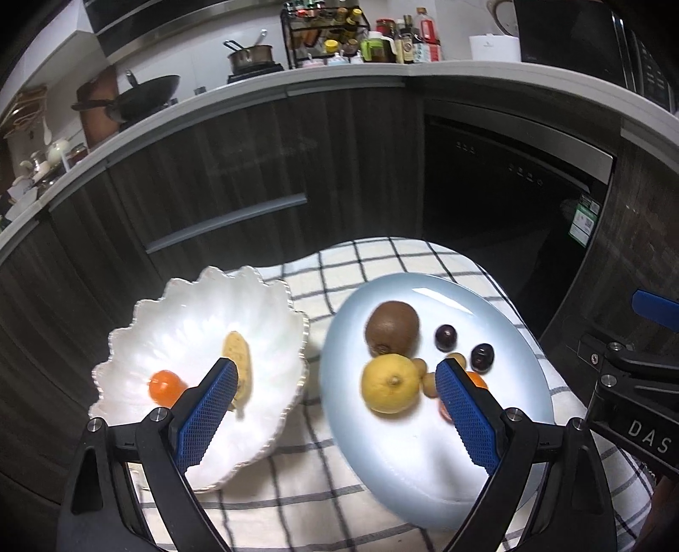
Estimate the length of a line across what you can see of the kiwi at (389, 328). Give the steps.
True span ≈ 5.7 cm
Opposite edges: (365, 328), (419, 330)
Apparent span = √((419 − 365)² + (330 − 328)²) = 54 px
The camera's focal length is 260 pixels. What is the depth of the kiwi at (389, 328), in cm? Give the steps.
Distance = focal length × true span ÷ apparent span = 260 × 5.7 ÷ 54 = 27.4 cm
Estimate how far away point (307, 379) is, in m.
0.276
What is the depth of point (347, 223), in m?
0.901
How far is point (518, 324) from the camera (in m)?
0.283
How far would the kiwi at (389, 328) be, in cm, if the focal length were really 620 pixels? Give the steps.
Distance = focal length × true span ÷ apparent span = 620 × 5.7 ÷ 54 = 65.4 cm
